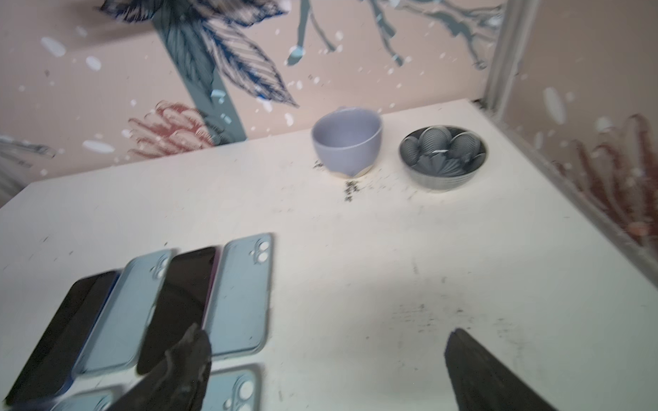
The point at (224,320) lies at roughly 29.1 cm from the camera.
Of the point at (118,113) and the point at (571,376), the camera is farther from the point at (118,113).
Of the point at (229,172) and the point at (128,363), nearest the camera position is the point at (128,363).
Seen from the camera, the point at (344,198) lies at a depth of 38.8 cm.
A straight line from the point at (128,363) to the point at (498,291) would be 42.0 cm long.
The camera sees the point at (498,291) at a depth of 25.5 cm.
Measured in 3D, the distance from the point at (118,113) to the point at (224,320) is 54.2 cm.
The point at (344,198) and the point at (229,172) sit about 26.4 cm from each other.
